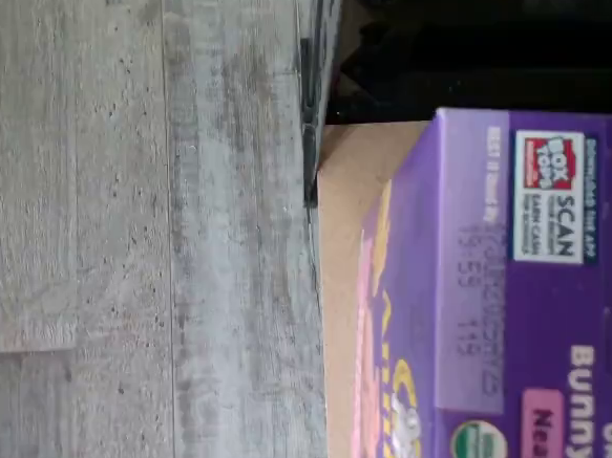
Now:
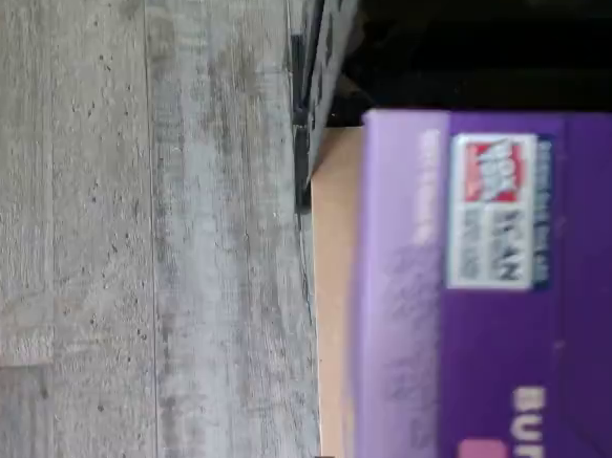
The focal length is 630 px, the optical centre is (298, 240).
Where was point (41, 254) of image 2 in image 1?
[65, 246]
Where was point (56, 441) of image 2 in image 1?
[79, 422]
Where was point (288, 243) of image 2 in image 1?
[297, 236]
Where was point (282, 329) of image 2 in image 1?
[292, 317]
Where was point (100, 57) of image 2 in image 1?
[120, 60]
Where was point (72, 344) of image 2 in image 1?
[95, 330]
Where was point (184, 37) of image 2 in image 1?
[199, 41]
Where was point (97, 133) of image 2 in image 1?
[117, 132]
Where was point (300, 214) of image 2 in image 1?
[309, 208]
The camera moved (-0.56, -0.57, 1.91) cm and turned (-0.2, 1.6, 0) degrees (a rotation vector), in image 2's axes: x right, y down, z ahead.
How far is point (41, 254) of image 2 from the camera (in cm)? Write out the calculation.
Match in image 1: (65, 246)
Lens distortion: small
Without the rotation = (65, 246) rotated by (0.2, -1.6, 0) degrees = (45, 244)
Parallax in y = 244 - 254 = -10 px
Pixels from centre = 244 - 240 = 4 px
Depth = (focal length × move down - pixels from centre × move ahead) / parallax = (630 × (-0.57) - 4 × 1.91) / (-10) = (-359.1 - 7.64) / (-10) = -366.74 / (-10) = 36.7 cm
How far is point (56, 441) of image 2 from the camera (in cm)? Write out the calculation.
Match in image 1: (79, 422)
Lens distortion: small
Without the rotation = (79, 422) rotated by (0.2, -1.6, 0) degrees = (59, 421)
Parallax in y = 421 - 441 = -20 px
Pixels from centre = 421 - 240 = 181 px
Depth = (focal length × move down - pixels from centre × move ahead) / parallax = (630 × (-0.57) - 181 × 1.91) / (-20) = (-359.1 - 345.71) / (-20) = -704.81 / (-20) = 35.2 cm
